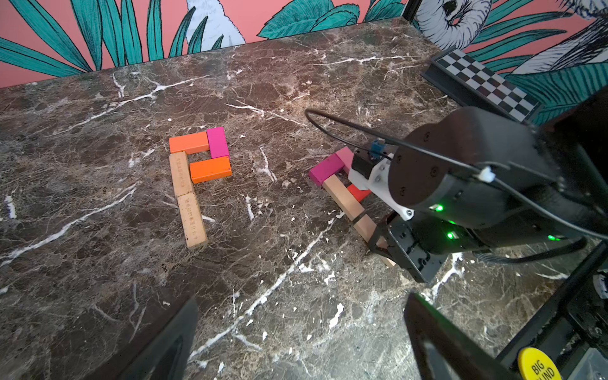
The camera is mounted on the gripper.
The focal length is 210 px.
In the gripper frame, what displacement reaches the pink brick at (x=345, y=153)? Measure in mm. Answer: 84 mm to the right / 40 mm down / 307 mm forward
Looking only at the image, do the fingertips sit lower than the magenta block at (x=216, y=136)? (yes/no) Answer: yes
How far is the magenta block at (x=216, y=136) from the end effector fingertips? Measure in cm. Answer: 33.5 cm
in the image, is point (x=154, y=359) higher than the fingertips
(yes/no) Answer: no
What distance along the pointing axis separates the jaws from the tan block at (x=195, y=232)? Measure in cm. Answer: 17.0 cm
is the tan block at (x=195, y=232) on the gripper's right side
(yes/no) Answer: no
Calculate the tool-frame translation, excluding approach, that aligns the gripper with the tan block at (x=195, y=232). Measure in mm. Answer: 141 mm to the left / 99 mm down
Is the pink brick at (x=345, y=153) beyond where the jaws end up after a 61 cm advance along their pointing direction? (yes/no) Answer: no
